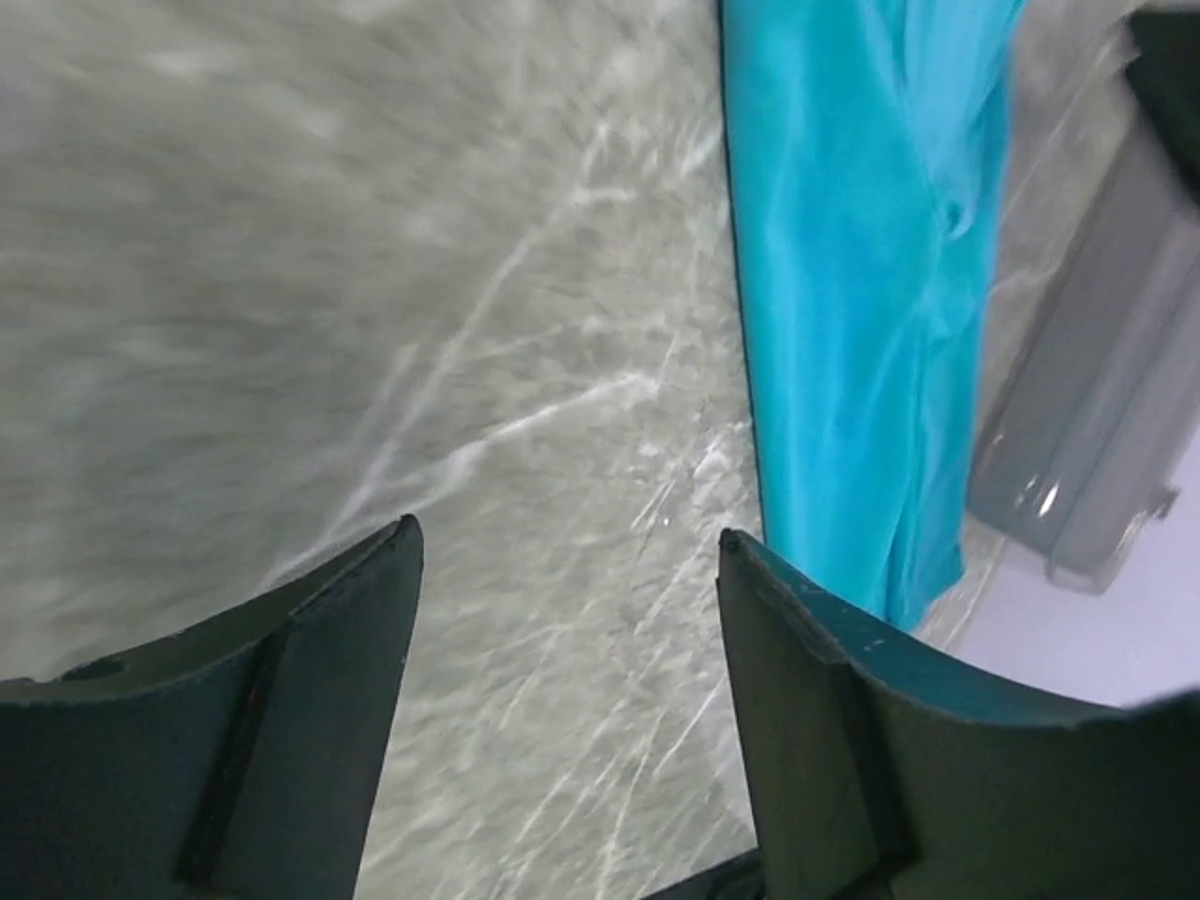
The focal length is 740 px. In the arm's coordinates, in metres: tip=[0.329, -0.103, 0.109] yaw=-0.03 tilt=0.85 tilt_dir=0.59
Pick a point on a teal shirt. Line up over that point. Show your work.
Teal shirt: pixel (865, 284)
Spot straight below the gripper: (355, 412)
Error right in the image ≈ 0.245 m
Error up in the image ≈ 0.008 m
Image right, in the arm's axes = (cos(yaw), sin(yaw)) = (cos(-0.03), sin(-0.03)) = (1.000, -0.030)
Image up, in the arm's axes = (-sin(yaw), cos(yaw)) = (0.030, 1.000)
Move = error right × image right + error up × image up = 0.245 × (1.000, -0.030) + 0.008 × (0.030, 1.000) = (0.245, 0.001) m
Target = tip + move = (0.329, -0.103) + (0.245, 0.001) = (0.574, -0.102) m
Distance to move = √(0.245² + 0.001²) = 0.245 m
Lined up before the move (within 0.02 m)? 0.245 ≥ 0.02, so no
